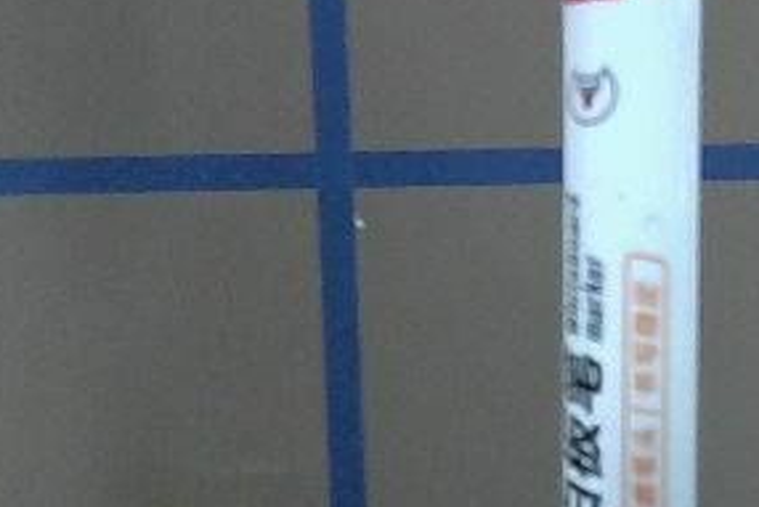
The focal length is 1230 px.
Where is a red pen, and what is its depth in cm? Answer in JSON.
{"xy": [627, 431], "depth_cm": 12.7}
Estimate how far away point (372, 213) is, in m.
0.335
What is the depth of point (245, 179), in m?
0.334
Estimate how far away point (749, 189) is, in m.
0.337
